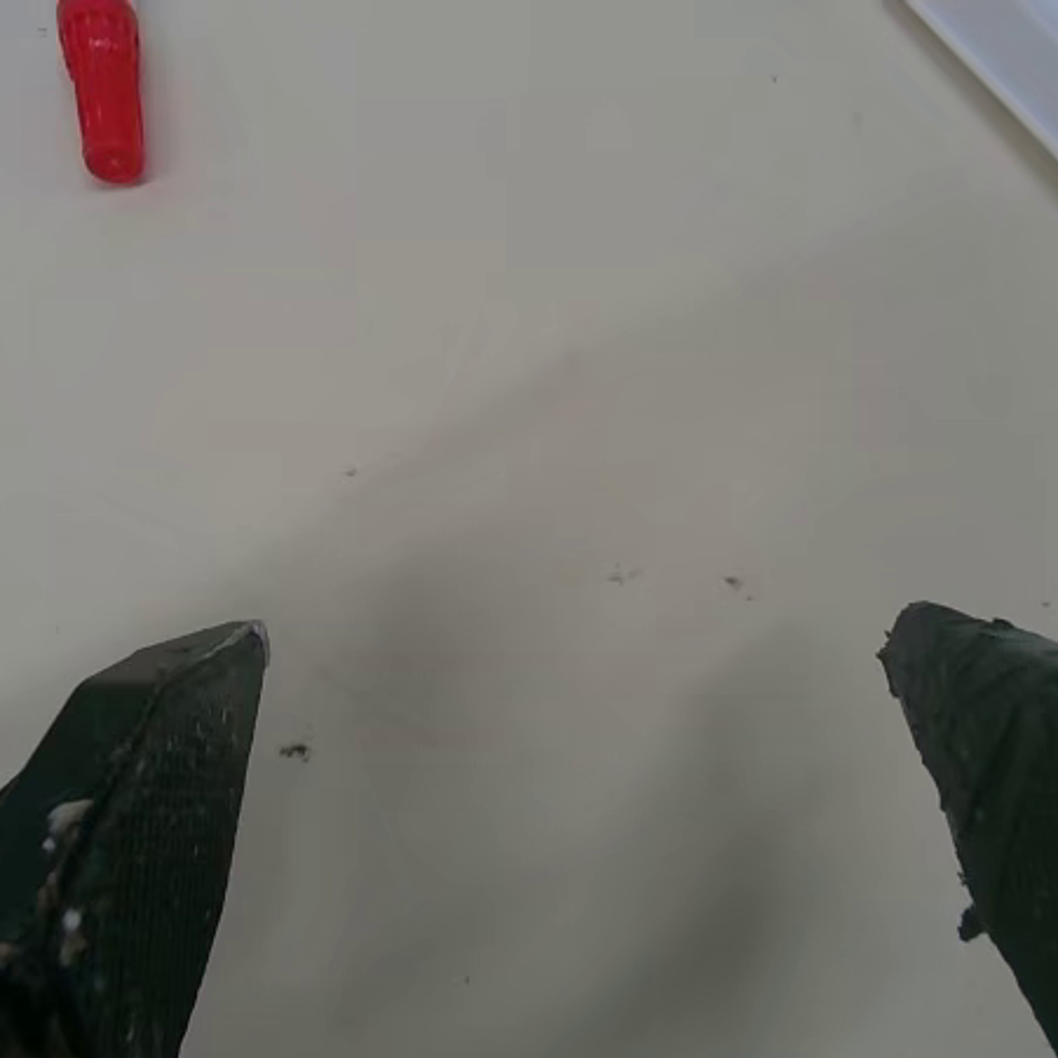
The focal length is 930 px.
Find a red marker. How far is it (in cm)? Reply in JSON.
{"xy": [113, 69], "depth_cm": 15.4}
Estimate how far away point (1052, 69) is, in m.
0.174
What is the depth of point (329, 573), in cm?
13.7
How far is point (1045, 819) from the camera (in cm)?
7.4
